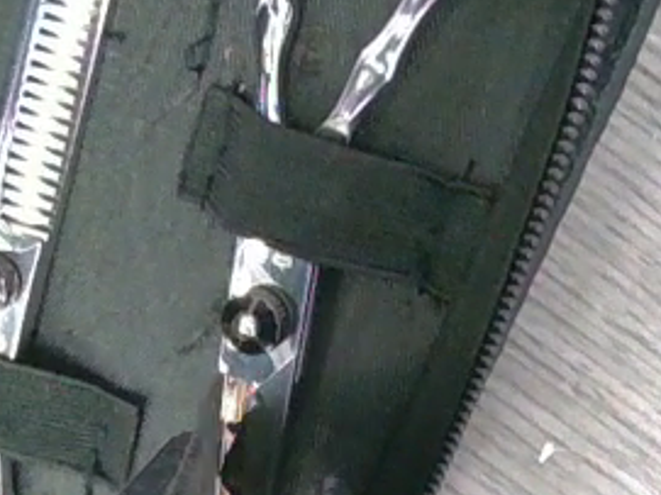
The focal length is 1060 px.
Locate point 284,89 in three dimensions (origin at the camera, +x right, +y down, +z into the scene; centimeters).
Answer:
(-0.6, -2.0, 13.9)

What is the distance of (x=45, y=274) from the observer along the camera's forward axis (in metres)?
0.15

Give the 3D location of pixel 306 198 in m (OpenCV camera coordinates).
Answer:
(-0.003, -0.006, 0.138)

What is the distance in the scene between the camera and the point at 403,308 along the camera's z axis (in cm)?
14.0

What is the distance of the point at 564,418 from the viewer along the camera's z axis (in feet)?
0.50

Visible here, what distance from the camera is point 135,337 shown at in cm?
15.1

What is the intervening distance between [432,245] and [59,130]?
0.05m

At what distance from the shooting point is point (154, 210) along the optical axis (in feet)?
0.48

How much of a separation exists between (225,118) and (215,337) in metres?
0.03

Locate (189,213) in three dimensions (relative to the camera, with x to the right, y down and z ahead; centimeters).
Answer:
(-2.0, -0.4, 14.5)

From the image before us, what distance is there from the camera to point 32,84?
0.485ft

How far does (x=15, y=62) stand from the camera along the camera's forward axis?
14.9 cm

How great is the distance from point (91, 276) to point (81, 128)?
0.069ft

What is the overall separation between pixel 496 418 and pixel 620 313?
2.3 centimetres

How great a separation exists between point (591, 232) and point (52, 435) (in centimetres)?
8.3

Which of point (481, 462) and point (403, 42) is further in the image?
point (481, 462)

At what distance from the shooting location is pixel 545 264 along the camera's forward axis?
0.15 meters

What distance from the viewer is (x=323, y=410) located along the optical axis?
14.5 cm

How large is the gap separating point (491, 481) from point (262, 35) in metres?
0.07
